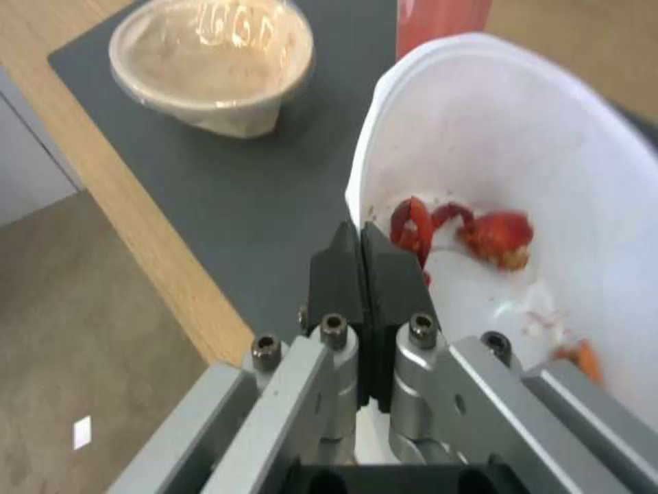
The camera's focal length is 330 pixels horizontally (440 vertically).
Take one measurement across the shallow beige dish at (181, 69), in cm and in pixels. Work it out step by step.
Actual size: about 19.3 cm
Edges: (111, 69), (311, 69)
Size in pixels = 311 - 111 = 200 px
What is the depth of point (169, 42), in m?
0.369
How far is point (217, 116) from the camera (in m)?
0.288
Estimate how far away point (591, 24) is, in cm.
43.4
